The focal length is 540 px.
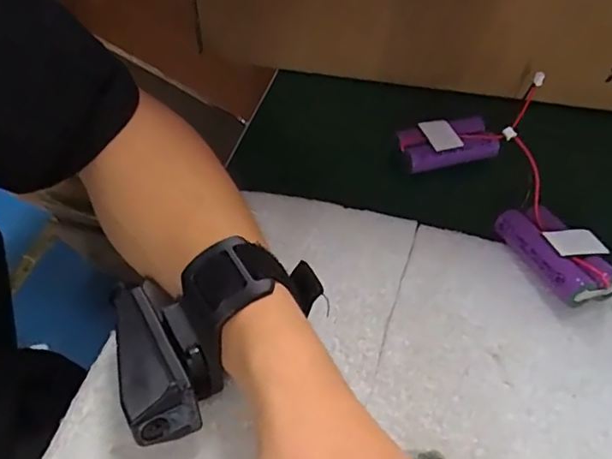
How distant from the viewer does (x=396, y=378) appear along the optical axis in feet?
0.867

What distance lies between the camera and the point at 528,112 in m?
0.427

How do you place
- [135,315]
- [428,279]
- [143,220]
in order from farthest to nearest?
[428,279], [143,220], [135,315]

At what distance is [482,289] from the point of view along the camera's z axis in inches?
11.78

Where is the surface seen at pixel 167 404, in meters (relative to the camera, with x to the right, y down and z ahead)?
(-0.055, 0.070, 0.214)

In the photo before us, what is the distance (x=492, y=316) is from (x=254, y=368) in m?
0.146

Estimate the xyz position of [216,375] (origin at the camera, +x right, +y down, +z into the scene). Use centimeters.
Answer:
(-4.0, 6.6, 24.2)

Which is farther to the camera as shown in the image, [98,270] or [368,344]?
[98,270]

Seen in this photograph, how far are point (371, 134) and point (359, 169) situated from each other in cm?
3.7

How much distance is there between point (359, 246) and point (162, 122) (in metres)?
0.136

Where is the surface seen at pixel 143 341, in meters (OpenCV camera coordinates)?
(-0.071, 0.049, 0.234)

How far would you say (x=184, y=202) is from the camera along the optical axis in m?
0.270

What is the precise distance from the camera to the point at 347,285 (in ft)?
0.977

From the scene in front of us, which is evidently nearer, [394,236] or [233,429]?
[233,429]

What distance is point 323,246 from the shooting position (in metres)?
0.319

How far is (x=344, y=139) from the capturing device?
1.525 ft

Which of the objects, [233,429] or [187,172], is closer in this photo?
[233,429]

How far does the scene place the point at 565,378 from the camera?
10.42 inches

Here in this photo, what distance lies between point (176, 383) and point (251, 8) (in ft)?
0.981

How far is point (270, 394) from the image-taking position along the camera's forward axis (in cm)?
19.0

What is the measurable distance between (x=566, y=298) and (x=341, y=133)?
24.0 centimetres

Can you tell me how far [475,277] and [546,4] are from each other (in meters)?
0.236

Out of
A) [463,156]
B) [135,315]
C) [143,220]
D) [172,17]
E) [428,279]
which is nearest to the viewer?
[135,315]
